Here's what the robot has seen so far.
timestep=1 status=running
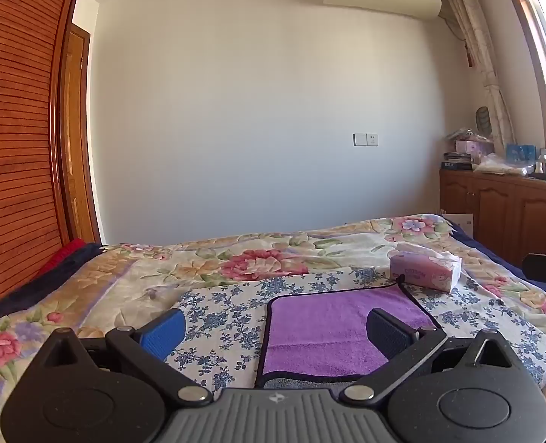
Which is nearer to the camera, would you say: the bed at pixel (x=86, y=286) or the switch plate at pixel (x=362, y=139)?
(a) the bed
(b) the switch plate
a
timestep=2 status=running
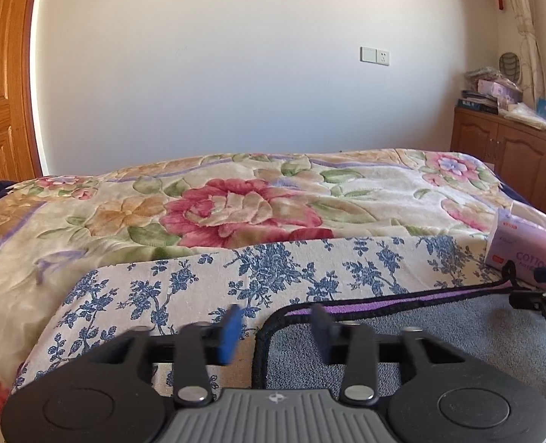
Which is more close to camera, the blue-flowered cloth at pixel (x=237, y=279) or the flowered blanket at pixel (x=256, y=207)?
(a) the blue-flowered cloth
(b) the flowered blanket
a
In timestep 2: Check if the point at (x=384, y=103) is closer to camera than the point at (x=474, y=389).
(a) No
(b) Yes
a
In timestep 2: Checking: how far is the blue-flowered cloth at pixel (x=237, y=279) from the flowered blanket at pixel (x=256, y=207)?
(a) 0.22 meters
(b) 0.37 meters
a
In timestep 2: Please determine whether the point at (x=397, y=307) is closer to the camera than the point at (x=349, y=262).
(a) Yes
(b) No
a
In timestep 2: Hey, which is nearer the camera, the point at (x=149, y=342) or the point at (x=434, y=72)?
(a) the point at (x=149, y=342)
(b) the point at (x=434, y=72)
a
